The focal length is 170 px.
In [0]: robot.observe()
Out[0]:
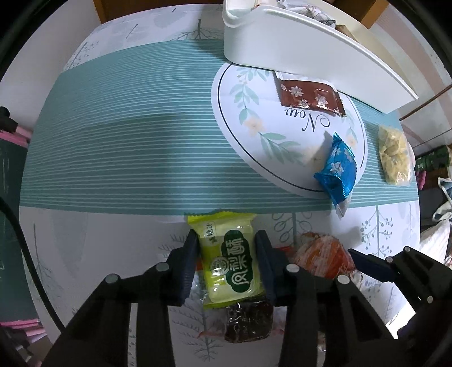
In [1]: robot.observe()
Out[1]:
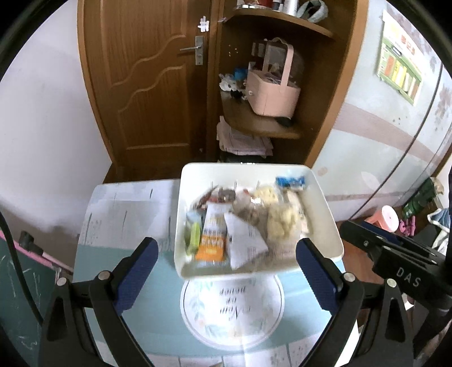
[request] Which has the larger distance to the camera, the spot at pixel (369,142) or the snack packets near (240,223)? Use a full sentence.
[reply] Between the spot at pixel (369,142) and the snack packets near (240,223), the object deeper in the scene is the spot at pixel (369,142).
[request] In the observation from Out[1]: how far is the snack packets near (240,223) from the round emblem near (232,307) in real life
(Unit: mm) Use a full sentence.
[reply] Going straight from the round emblem near (232,307) to the snack packets near (240,223) covers 167 millimeters.
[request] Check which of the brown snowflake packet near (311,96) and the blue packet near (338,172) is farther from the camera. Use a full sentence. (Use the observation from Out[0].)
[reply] Between the brown snowflake packet near (311,96) and the blue packet near (338,172), the more distant from the lens is the brown snowflake packet.
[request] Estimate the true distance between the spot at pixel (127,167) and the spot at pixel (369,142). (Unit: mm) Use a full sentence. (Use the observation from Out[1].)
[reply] A straight line from the spot at pixel (127,167) to the spot at pixel (369,142) would be 1689 millimeters long.
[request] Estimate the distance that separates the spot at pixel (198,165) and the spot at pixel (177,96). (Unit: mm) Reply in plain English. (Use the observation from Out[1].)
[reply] Straight-line distance, the spot at pixel (198,165) to the spot at pixel (177,96): 830 millimeters.
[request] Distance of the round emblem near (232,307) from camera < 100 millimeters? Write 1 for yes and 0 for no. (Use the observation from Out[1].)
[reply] 0
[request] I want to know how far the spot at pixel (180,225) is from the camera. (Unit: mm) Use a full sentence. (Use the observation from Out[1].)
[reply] The spot at pixel (180,225) is at a depth of 302 millimeters.
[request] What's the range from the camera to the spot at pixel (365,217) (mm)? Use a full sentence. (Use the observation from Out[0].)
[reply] The spot at pixel (365,217) is at a depth of 144 millimeters.
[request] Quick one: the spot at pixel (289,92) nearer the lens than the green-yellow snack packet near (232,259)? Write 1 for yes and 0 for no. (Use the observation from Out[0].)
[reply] 0
